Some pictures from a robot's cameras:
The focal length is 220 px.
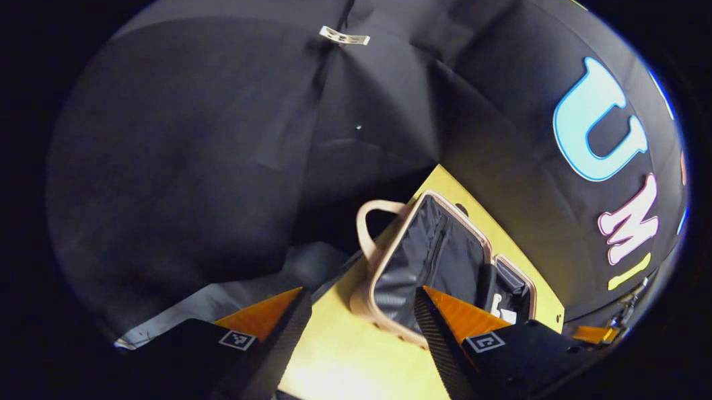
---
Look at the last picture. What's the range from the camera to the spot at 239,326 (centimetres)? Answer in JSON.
{"value_cm": 7.8}
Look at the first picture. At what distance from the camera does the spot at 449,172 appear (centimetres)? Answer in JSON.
{"value_cm": 64.2}
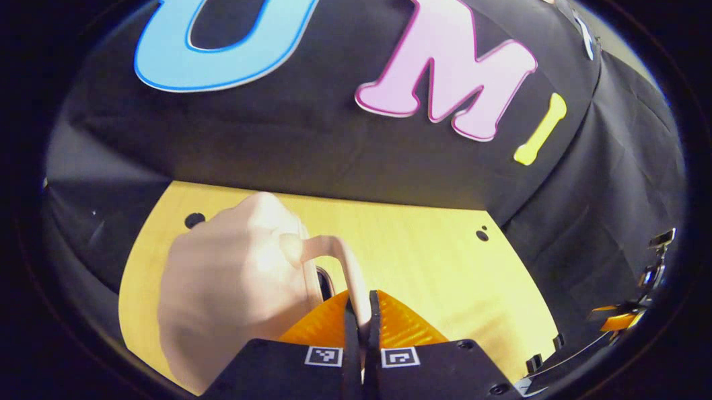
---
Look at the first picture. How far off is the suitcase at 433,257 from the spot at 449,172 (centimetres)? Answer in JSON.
{"value_cm": 39.8}
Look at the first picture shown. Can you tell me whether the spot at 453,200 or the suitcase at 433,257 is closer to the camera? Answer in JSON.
{"value": "suitcase at 433,257"}
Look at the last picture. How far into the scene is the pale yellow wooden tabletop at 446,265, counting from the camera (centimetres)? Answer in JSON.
{"value_cm": 51.6}
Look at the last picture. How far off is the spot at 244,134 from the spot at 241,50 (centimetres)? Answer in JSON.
{"value_cm": 18.3}
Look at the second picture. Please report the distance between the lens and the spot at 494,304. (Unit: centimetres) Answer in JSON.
{"value_cm": 43.6}
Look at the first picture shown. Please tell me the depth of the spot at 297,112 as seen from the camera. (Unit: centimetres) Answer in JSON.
{"value_cm": 39.6}
